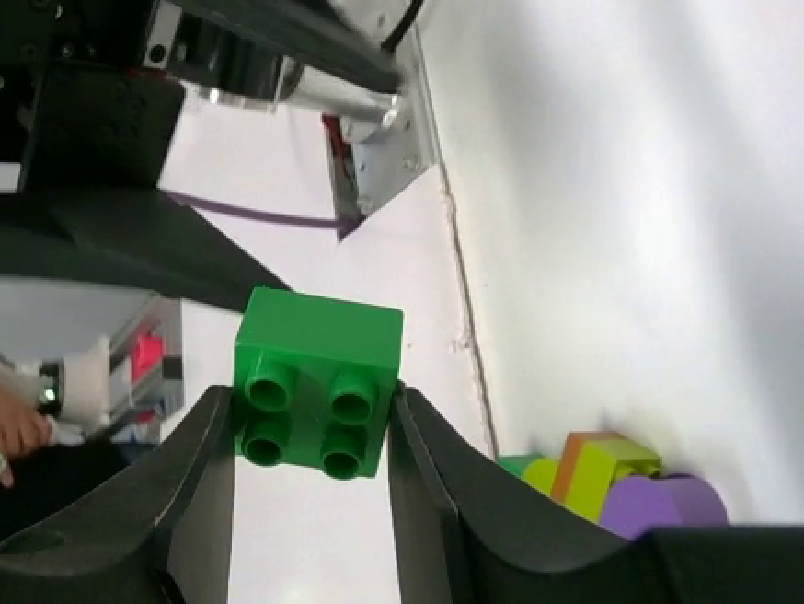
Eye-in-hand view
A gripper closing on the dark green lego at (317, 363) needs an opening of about 0.03 meters.
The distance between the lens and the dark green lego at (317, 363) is 0.14 meters.
